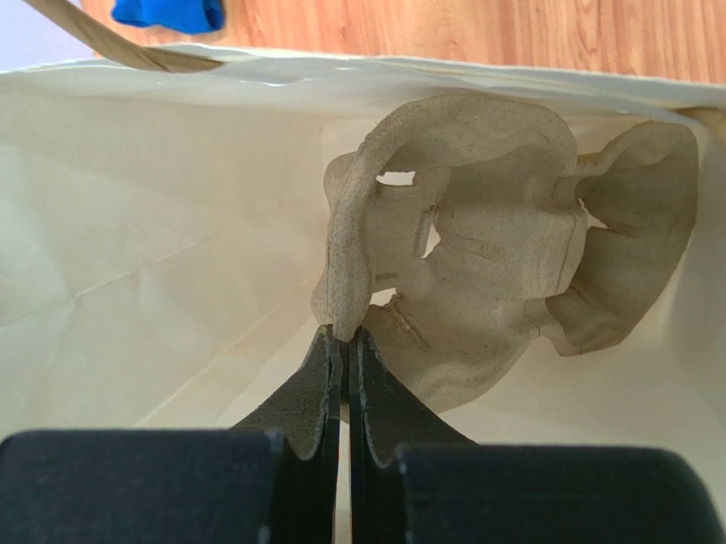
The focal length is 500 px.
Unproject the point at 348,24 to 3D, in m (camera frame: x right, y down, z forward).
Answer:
(-0.012, -0.202, 0.405)

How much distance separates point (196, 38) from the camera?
528 mm

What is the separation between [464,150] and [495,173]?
26 mm

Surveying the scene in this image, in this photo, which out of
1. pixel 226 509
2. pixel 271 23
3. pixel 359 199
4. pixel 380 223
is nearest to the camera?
pixel 226 509

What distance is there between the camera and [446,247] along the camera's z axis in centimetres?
17.2

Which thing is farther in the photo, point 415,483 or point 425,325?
point 425,325

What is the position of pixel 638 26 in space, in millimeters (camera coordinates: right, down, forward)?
(156, -139, 284)

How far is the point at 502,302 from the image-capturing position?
16.7 cm

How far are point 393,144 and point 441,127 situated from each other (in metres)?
0.015

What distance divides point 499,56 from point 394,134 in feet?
0.852

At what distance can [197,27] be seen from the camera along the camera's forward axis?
486 mm

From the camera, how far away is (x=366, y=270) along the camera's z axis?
13.1 cm

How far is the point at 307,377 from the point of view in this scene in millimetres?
101

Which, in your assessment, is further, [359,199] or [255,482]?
[359,199]

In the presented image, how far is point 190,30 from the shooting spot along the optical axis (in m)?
0.495

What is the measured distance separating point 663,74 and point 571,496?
1.053ft

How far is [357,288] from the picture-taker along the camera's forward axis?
0.129m

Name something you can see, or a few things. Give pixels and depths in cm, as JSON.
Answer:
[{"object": "pulp carrier", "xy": [496, 272], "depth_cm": 16.6}]
